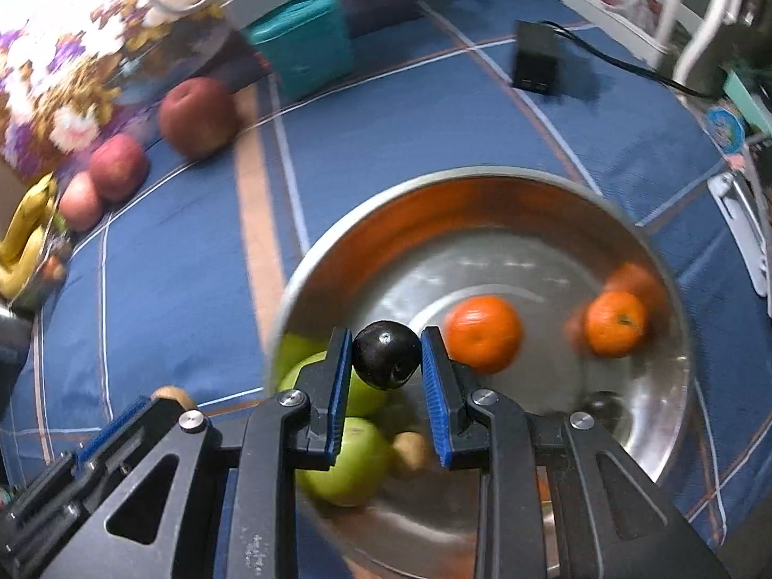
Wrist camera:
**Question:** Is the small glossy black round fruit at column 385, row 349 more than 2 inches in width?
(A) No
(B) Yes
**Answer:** (A) No

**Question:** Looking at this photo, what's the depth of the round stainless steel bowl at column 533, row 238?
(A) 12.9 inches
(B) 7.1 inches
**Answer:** (B) 7.1 inches

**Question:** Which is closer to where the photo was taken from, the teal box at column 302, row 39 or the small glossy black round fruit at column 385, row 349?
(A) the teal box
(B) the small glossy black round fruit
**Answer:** (B) the small glossy black round fruit

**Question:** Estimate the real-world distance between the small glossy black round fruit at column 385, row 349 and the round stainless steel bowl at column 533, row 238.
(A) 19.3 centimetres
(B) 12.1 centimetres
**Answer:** (B) 12.1 centimetres

